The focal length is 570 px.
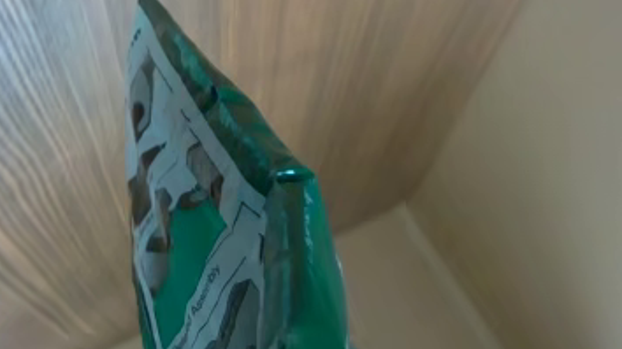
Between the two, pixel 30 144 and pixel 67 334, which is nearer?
pixel 30 144

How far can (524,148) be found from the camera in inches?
30.55

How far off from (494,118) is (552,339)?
362mm

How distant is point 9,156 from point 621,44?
1.910 feet

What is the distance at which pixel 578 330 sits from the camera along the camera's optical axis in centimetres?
81.3

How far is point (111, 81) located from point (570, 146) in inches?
21.31

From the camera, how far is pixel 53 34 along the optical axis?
1.197 ft

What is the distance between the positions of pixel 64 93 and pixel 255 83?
17.6cm

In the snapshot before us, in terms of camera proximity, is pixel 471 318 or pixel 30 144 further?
pixel 471 318

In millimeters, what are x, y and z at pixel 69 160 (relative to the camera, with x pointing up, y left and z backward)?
(12, 203, -472)

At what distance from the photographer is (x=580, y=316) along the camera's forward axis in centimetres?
80.2

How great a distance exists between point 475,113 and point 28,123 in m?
0.618

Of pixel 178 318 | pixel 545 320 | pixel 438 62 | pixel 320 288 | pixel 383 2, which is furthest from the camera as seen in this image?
pixel 545 320

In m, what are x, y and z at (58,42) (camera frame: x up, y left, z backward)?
(0.086, 0.166, -0.372)

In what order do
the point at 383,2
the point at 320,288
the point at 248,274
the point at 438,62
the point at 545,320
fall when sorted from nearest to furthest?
1. the point at 320,288
2. the point at 248,274
3. the point at 383,2
4. the point at 438,62
5. the point at 545,320

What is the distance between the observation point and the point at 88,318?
76.2cm

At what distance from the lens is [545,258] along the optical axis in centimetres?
82.0

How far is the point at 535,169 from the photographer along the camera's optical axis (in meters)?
0.773

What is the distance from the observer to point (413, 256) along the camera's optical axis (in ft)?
3.557

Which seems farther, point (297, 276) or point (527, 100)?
point (527, 100)

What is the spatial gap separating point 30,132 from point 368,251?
29.35 inches

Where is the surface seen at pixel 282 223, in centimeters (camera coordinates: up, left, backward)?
(-0.7, 0.4, -8.6)

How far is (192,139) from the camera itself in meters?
0.131
